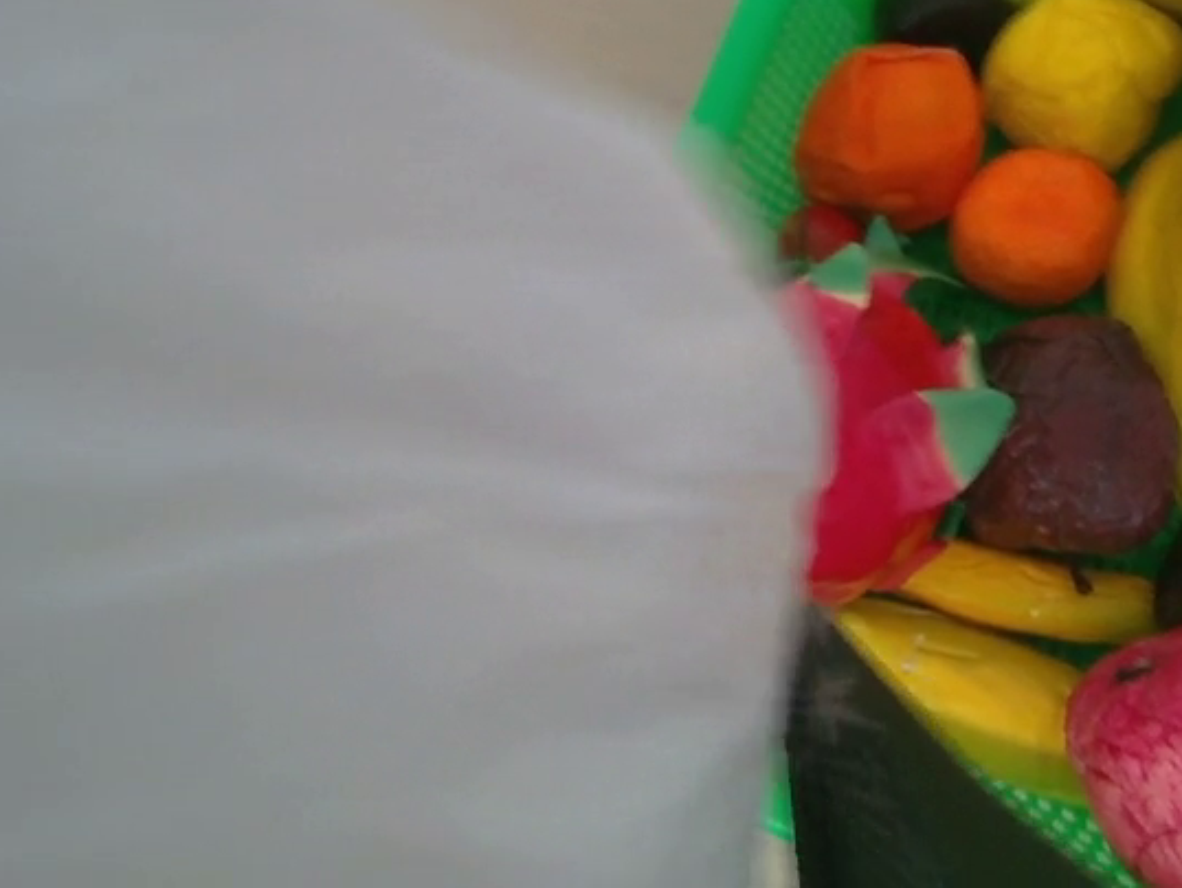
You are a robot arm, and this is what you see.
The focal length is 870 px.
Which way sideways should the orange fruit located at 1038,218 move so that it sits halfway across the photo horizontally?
Left.
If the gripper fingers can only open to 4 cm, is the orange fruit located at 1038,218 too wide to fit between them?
Yes.
